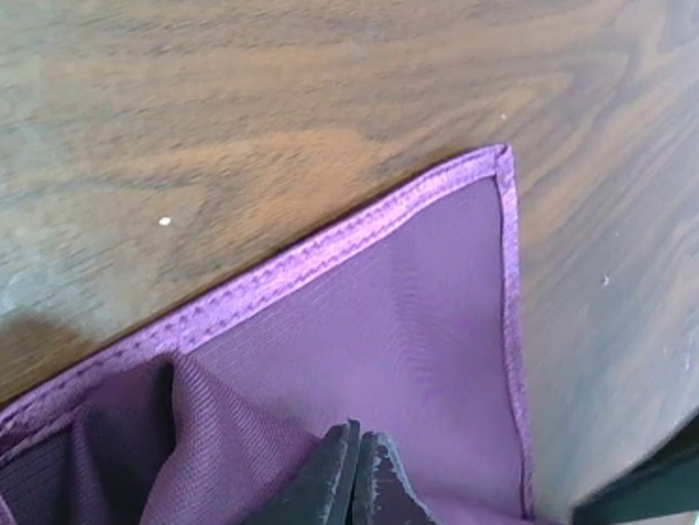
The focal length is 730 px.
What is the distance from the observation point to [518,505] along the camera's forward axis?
0.246m

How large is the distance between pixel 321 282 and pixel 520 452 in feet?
0.405

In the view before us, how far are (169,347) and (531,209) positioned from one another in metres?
0.145

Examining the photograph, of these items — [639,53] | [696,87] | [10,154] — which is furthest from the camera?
[696,87]

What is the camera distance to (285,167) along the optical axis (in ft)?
0.478

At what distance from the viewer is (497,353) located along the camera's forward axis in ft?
0.730

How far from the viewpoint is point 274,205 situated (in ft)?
0.473

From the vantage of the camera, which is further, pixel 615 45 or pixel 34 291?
pixel 615 45

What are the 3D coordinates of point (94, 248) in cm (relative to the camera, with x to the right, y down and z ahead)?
(-3.9, -0.2, 11.5)

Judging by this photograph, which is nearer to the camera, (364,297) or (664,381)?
(364,297)

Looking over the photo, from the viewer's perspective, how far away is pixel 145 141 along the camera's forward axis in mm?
120

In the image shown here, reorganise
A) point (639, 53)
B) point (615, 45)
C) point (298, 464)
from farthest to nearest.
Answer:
point (639, 53)
point (615, 45)
point (298, 464)

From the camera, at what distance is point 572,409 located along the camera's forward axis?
285 mm

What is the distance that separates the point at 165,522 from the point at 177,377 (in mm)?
25

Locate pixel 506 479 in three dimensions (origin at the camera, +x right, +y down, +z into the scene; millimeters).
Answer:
(52, 72, 236)

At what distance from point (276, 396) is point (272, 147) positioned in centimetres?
4.9

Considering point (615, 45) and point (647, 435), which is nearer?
point (615, 45)

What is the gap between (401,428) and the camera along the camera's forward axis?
184 millimetres

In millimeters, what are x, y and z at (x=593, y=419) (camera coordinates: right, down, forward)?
(106, 68, 308)

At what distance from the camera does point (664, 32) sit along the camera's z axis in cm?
32.5

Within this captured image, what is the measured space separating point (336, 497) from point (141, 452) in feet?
0.115

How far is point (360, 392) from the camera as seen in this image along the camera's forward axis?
169mm

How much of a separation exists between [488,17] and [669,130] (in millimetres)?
189
